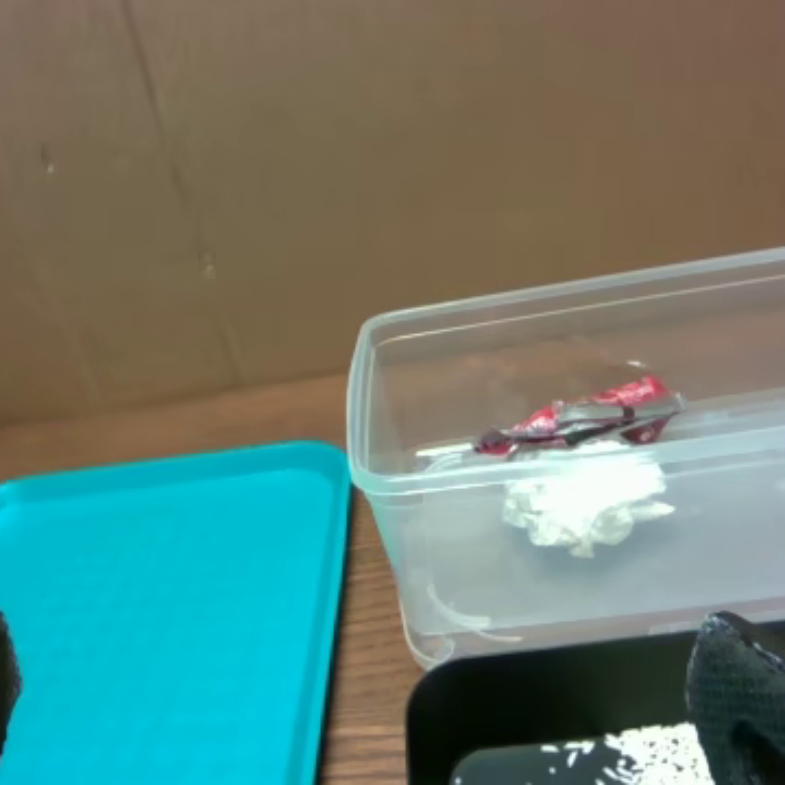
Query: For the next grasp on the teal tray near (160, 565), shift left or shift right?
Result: left
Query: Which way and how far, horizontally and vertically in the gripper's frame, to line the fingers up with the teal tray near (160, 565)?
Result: left 117 millimeters, down 206 millimeters
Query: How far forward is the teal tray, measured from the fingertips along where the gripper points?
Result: 276 millimeters
